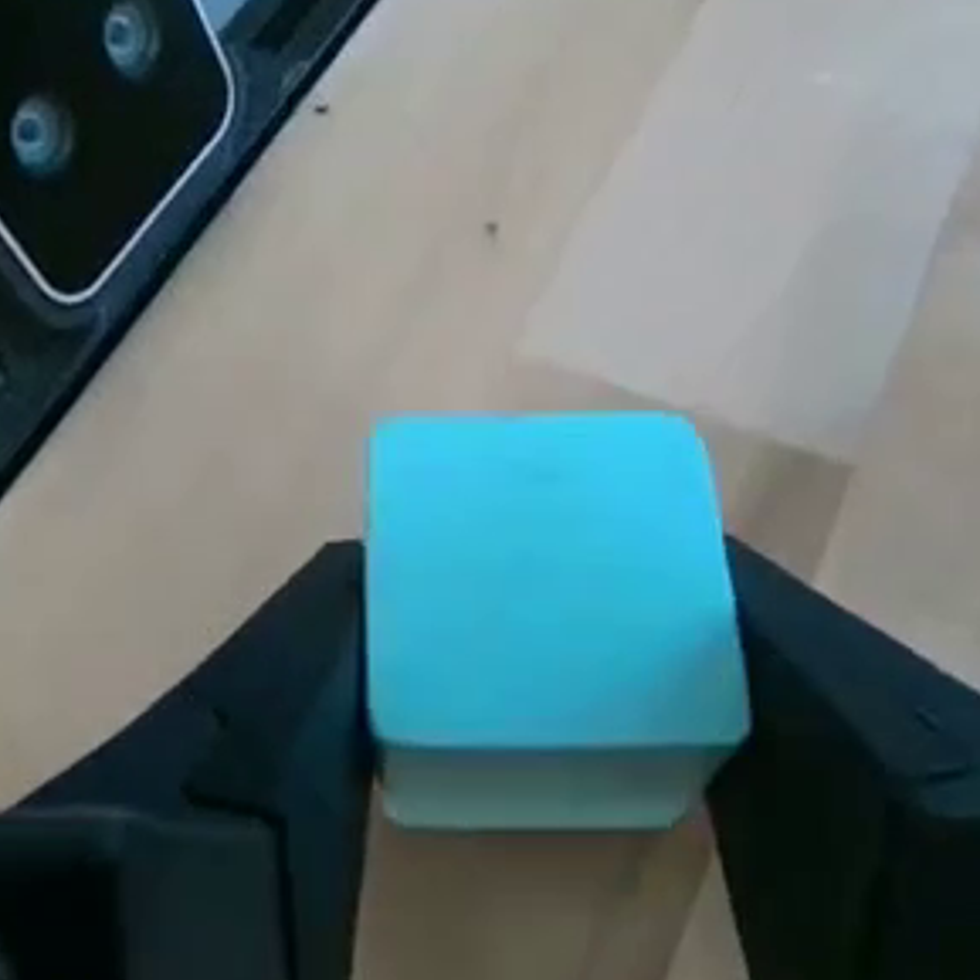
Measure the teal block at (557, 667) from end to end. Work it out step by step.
Physical size ≈ 3.7 cm
Opposite edges: (557, 415), (557, 825)
Apparent size = 825 - 415 = 410 px
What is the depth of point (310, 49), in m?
0.176
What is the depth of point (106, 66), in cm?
13.2
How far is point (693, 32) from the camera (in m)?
0.168
